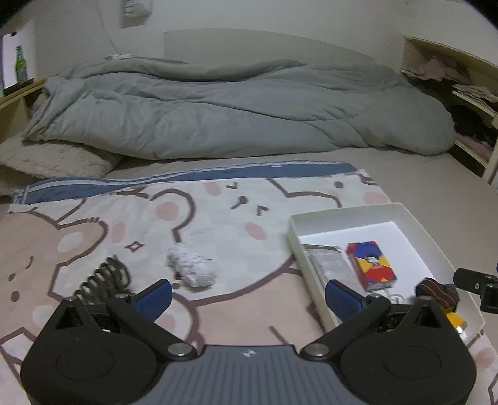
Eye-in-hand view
**Question:** wondering how long the white crumpled ball at column 193, row 269 is
Report lengths in centimeters. Reply in plain English.
**Answer:** The span of the white crumpled ball at column 193, row 269 along its longest direction is 8.2 cm.

**Question:** For a 6 cm opening, is the white crumpled ball at column 193, row 269 narrow enough?
**Answer:** yes

**Question:** how far is the white crumpled ball at column 193, row 269 from the colourful card box at column 372, row 265 in real life
Report lengths in centimeters. Reply in plain English.
**Answer:** In the real scene, the colourful card box at column 372, row 265 and the white crumpled ball at column 193, row 269 are separated by 27.7 cm, point to point.

**Question:** which one is more distant the white crumpled ball at column 193, row 269 or the grey duvet at column 236, row 105
Reply in plain English.
**Answer:** Between the white crumpled ball at column 193, row 269 and the grey duvet at column 236, row 105, the greater distance from the camera belongs to the grey duvet.

